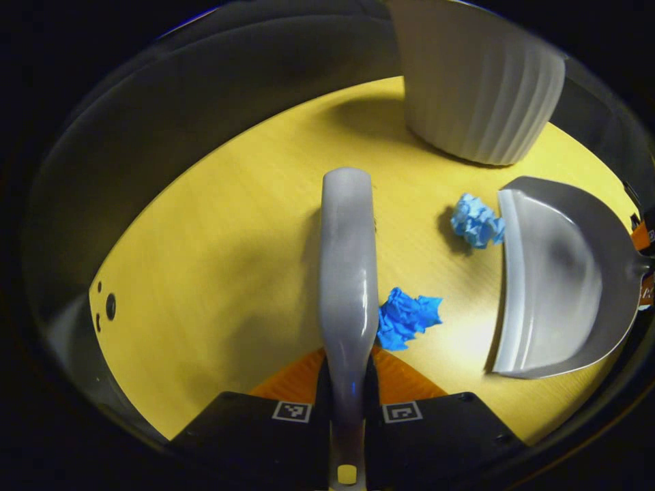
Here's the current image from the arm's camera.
Q: Depth reading at pixel (297, 137)? Roughly is fine.
A: 264 mm, roughly.
Q: camera to pixel (198, 145) distance pls
Roughly is fine.
A: 260 mm.
Q: Ranking pixel (401, 365) and pixel (314, 274) by distance from the camera, which comes out farther?
A: Pixel (314, 274), I'd say.
Q: please estimate depth for pixel (486, 346)
Roughly is fine.
A: 131 mm, roughly.
